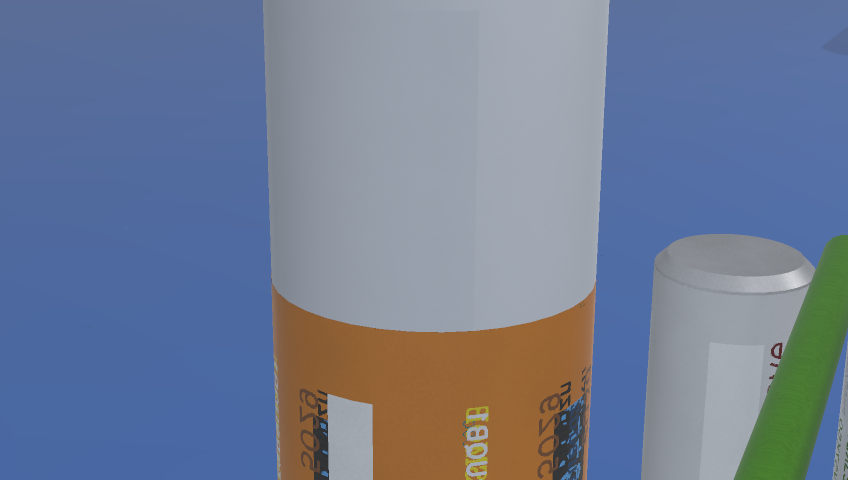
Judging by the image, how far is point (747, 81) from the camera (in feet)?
4.676

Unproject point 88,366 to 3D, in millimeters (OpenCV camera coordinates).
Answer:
(-173, 65, 689)

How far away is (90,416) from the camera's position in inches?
24.90

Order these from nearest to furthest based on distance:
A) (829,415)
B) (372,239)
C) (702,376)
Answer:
(372,239)
(702,376)
(829,415)

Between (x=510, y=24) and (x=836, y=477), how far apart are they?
284mm

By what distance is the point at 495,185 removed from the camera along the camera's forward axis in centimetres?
31.3

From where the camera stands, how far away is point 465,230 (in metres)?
0.314

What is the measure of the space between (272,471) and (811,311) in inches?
13.53

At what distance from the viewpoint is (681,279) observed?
43.2 centimetres

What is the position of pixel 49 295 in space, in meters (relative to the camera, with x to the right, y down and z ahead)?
(-0.222, 0.033, 0.789)

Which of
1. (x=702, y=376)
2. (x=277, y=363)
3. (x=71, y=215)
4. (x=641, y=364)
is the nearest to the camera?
(x=277, y=363)

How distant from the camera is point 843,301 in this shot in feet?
0.957

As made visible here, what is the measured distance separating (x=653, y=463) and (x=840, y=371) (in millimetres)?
267

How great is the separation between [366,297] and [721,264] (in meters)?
0.159

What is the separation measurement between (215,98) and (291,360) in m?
1.011

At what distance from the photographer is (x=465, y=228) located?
0.314 metres

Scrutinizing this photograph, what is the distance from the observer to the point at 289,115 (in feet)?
1.062

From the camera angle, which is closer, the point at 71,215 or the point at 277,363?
the point at 277,363

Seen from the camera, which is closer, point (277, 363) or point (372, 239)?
point (372, 239)

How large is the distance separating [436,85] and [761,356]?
0.590 feet

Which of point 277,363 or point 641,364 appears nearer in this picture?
point 277,363

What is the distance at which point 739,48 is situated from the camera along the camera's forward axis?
5.325ft

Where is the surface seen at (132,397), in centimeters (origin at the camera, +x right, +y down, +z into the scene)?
(-14.3, 7.7, 65.3)
